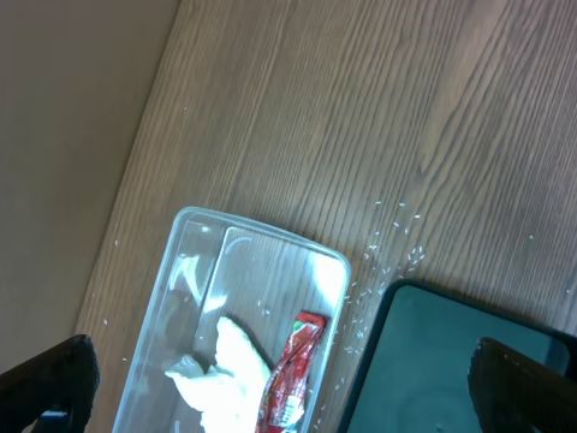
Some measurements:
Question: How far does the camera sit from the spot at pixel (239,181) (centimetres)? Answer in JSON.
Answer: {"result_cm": 48.4}

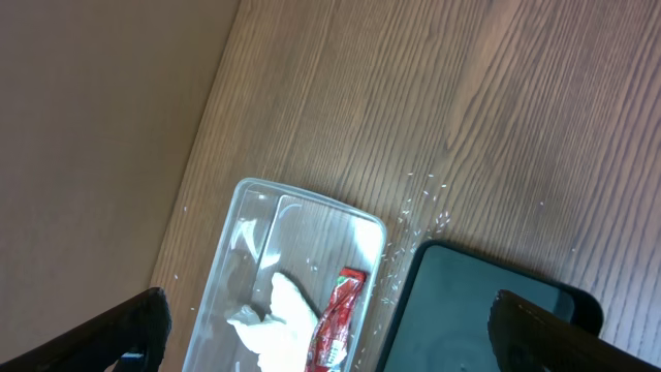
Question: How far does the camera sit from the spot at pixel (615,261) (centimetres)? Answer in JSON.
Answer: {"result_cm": 35.3}

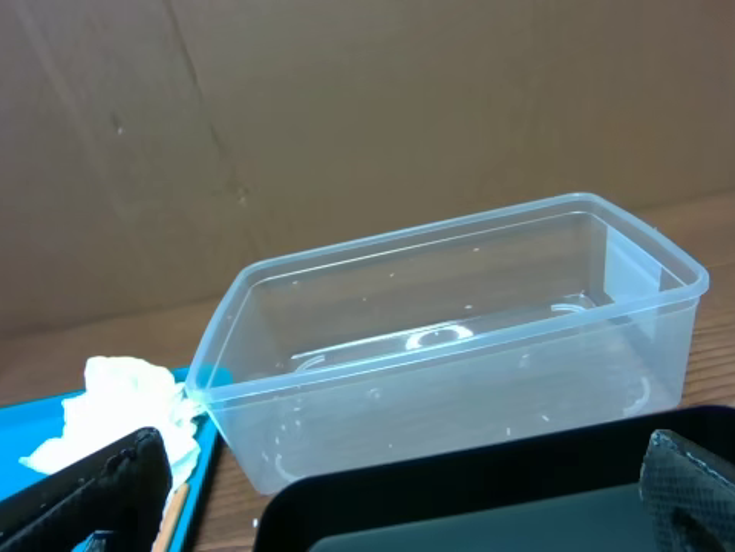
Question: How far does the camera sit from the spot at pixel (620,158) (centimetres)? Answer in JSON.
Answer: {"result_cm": 57.3}

